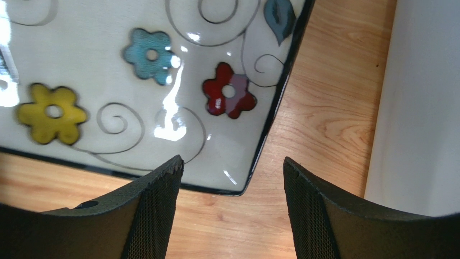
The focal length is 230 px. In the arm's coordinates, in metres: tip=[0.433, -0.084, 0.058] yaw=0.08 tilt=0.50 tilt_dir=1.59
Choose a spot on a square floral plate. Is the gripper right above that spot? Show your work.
Square floral plate: pixel (142, 80)
Going straight down, the gripper lands at: (231, 142)
Error right in the picture ≈ -0.062 m
Error up in the picture ≈ 0.046 m
Picture right, in the arm's axes = (cos(yaw), sin(yaw)) = (cos(0.08), sin(0.08)) = (0.997, 0.080)
Picture up, in the arm's axes = (-sin(yaw), cos(yaw)) = (-0.080, 0.997)
Move = error right * picture right + error up * picture up = -0.062 * (0.997, 0.080) + 0.046 * (-0.080, 0.997) = (-0.065, 0.041) m
New position = tip + move = (0.433, -0.084) + (-0.065, 0.041) = (0.368, -0.043) m
Distance to move = sqrt((-0.065)^2 + 0.041^2) = 0.077 m
Lined up (within 0.02 m)? 0.077 >= 0.02, so no
